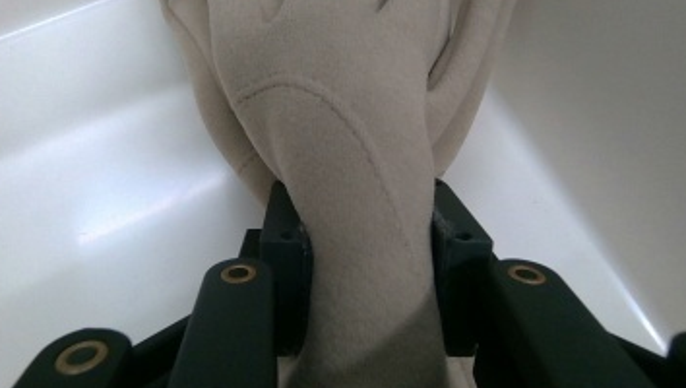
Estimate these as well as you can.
the glove at pixel (345, 94) or the spot at (72, 383) nearer to camera
(A) the spot at (72, 383) (B) the glove at pixel (345, 94)
Answer: A
Work out how far the spot at (223, 59) is from the camera's viewpoint.
(A) 4.9cm (B) 2.5cm (C) 9.4cm (D) 18.3cm
Answer: C
I need to know: is the spot at (289, 167) over 4cm from the camera?
(A) Yes (B) No
Answer: A
Tell me the distance from the viewpoint to the spot at (328, 92).
(A) 4.8cm (B) 8.6cm
Answer: B
How far is the spot at (72, 383) from the glove at pixel (345, 94)?
(A) 4.5cm (B) 6.6cm
Answer: B
Estimate the camera's range to the spot at (322, 167).
(A) 8.5cm (B) 5.4cm (C) 2.2cm (D) 3.4cm
Answer: A
Please compute the straight-line distance between the spot at (322, 167) and the spot at (338, 243).
Answer: 1.5cm
